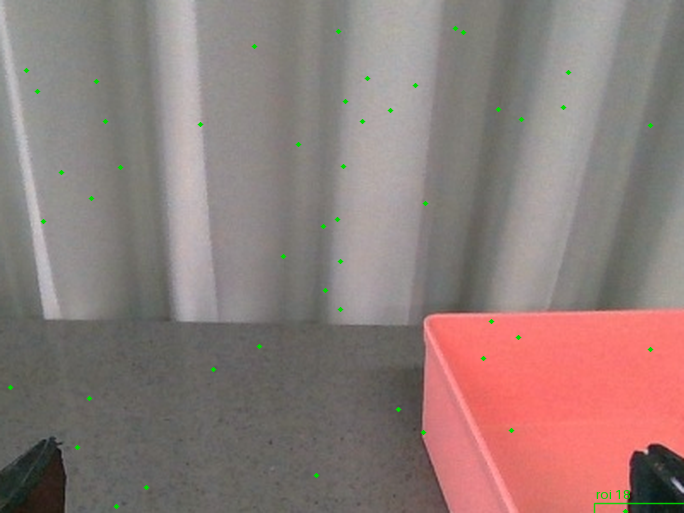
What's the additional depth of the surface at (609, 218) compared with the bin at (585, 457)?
17.2 cm

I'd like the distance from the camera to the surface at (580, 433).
55.8 cm

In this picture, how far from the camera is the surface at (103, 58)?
60.1 cm

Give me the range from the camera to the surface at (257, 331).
68.5 cm

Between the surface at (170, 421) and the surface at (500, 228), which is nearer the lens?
the surface at (170, 421)

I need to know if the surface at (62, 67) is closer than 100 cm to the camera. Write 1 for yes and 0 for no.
1

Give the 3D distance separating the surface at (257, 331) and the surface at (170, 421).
16.3 cm

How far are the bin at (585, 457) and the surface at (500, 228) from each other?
24.6 cm

